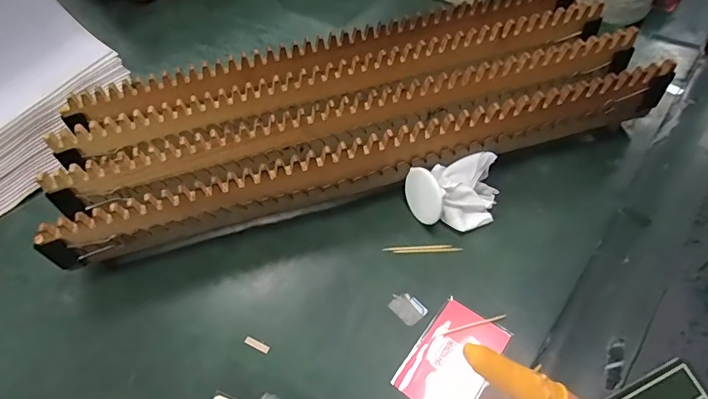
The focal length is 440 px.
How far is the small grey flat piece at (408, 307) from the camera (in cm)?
36.7
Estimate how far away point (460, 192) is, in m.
0.395
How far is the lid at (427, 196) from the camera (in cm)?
40.4
